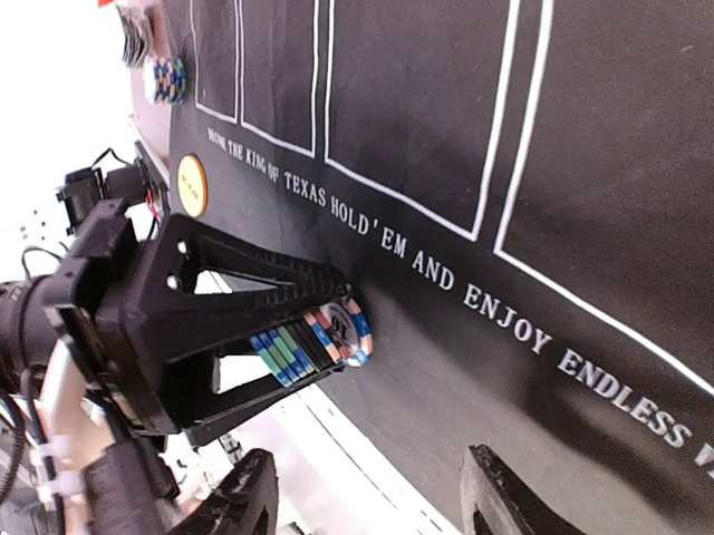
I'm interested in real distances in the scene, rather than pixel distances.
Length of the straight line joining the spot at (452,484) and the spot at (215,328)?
roughly 0.116 metres

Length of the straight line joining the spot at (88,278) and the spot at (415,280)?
roughly 0.107 metres

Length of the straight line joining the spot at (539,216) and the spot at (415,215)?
roughly 0.041 metres

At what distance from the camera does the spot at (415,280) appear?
It's 0.122 metres away.

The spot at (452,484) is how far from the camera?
That's 0.141 metres.

